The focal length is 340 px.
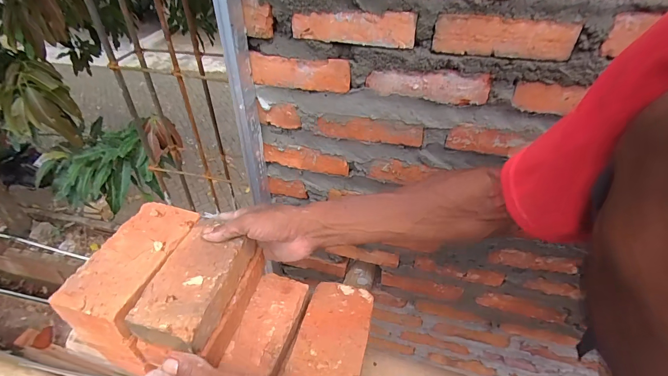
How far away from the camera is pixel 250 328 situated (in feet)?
1.380

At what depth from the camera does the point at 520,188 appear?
12.69 inches

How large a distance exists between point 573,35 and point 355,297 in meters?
0.397

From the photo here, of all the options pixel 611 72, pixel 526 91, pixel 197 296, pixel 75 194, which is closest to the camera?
pixel 611 72

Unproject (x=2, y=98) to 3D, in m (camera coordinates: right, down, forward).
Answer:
(-1.470, -0.396, 1.521)

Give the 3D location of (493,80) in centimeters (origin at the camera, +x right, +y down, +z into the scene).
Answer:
(19.1, -12.9, 41.0)

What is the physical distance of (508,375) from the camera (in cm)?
76.4

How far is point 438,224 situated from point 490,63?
0.197 m

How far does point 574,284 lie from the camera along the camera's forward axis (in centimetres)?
56.0

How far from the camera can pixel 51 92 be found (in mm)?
1556

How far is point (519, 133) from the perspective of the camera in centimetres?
43.6

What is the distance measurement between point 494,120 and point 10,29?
7.947 feet

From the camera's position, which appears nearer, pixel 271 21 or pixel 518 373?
pixel 271 21

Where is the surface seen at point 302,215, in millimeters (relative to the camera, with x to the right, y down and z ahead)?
(-37, 32, 403)

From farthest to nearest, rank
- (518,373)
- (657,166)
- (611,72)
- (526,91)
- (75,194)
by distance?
(75,194)
(518,373)
(526,91)
(611,72)
(657,166)

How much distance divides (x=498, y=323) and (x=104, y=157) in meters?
1.797

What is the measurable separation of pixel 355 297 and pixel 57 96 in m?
1.814

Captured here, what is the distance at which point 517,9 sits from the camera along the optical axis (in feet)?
1.192

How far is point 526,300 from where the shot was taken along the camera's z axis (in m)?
0.612

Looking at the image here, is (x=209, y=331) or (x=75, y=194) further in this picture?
(x=75, y=194)

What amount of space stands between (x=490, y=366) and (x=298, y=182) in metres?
0.604

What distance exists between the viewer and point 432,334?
0.747 m

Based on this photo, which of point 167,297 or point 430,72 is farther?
point 430,72
